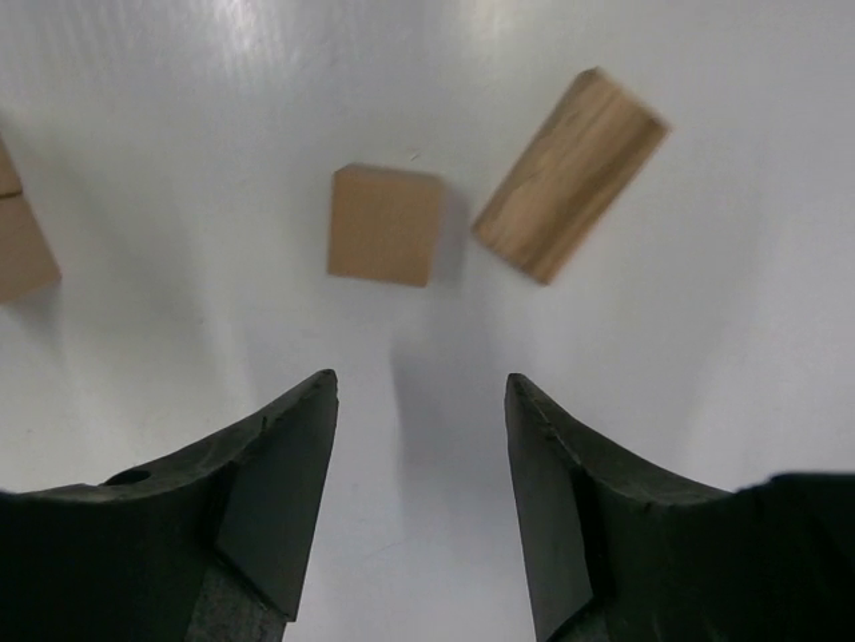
Q: If you average the pixel positions of the cube at (385,225) and the longer block at (571,178), is the result to the left or right of the cube at (385,225)?
[1] right [2] left
A: 1
Q: Of the two ends of the x-interval covering the cube at (385,225) and the longer block at (571,178), which, right or left, is set by the cube at (385,225)?
[1] left [2] right
A: 1
